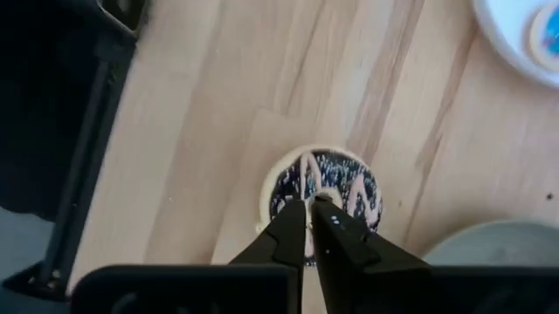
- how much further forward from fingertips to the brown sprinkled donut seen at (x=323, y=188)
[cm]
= 6.7
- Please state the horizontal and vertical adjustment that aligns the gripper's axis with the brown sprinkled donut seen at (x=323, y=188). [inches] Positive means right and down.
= 0.7, 1.0
